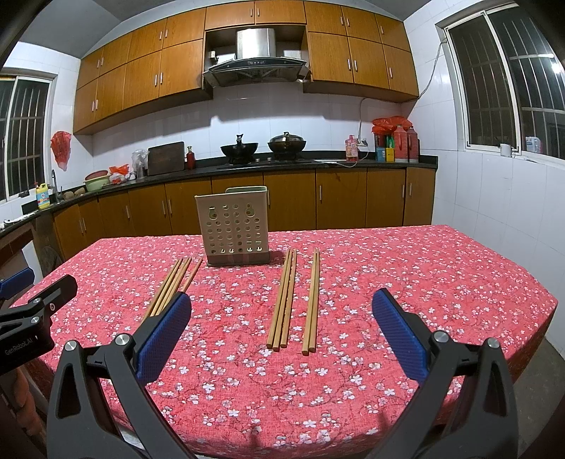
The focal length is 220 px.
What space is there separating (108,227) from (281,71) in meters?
2.043

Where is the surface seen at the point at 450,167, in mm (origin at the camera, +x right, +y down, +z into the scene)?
(1420, -522, 1382)

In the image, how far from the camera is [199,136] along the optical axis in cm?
187.2

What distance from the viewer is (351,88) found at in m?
1.628

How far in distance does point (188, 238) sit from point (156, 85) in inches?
67.14

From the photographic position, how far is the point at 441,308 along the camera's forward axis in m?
0.243

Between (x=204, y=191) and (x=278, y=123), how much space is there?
38.65 inches

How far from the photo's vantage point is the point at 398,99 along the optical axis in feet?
5.728

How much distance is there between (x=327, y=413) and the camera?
0.139m

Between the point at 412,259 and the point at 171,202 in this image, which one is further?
the point at 171,202

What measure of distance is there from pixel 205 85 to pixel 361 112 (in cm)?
152.4

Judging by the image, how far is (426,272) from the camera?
1.116 feet

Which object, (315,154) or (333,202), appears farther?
(315,154)

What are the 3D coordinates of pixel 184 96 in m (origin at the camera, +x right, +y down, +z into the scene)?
(-0.871, -1.185, 1.548)

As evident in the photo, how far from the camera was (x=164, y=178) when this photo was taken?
4.729ft

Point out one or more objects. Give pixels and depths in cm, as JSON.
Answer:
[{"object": "beige perforated utensil holder", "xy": [235, 229], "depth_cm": 39.7}]

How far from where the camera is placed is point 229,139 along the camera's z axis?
1.910 meters

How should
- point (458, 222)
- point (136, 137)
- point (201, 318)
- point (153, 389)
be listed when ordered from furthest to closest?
1. point (136, 137)
2. point (458, 222)
3. point (201, 318)
4. point (153, 389)
